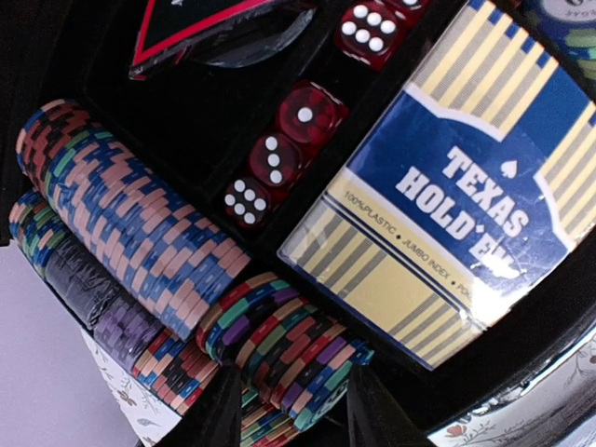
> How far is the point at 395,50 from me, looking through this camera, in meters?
0.071 meters.
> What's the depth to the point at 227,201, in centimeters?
9.6 centimeters.
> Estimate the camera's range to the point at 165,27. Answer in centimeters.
8.2 centimeters.
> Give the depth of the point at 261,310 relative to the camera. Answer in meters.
0.089 meters.
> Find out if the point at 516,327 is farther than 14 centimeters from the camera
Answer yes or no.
No.
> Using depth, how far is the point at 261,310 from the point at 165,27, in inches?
3.6 inches.
